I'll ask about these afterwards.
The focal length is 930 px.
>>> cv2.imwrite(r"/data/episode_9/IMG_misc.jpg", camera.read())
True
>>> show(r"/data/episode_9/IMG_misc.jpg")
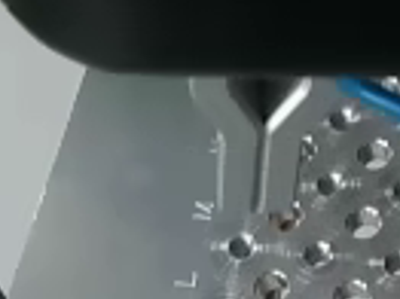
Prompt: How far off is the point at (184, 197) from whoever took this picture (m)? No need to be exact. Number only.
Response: 0.25

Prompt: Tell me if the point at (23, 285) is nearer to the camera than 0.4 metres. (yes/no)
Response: yes

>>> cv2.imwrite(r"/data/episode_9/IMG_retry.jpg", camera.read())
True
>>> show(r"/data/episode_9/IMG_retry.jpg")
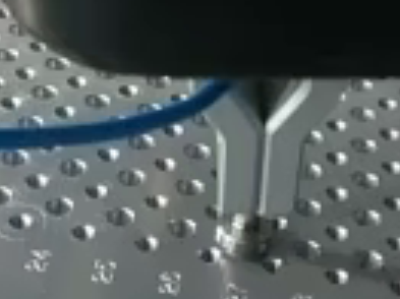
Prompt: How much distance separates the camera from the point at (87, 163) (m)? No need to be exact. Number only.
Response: 0.31

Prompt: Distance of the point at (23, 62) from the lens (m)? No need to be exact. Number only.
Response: 0.36

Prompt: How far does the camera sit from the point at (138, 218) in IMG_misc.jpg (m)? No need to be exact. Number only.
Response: 0.25

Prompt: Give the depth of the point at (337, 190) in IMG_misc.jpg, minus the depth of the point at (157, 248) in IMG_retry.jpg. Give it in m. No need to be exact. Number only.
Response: -0.05

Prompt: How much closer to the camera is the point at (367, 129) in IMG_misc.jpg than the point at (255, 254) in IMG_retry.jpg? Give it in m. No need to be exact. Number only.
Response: 0.04

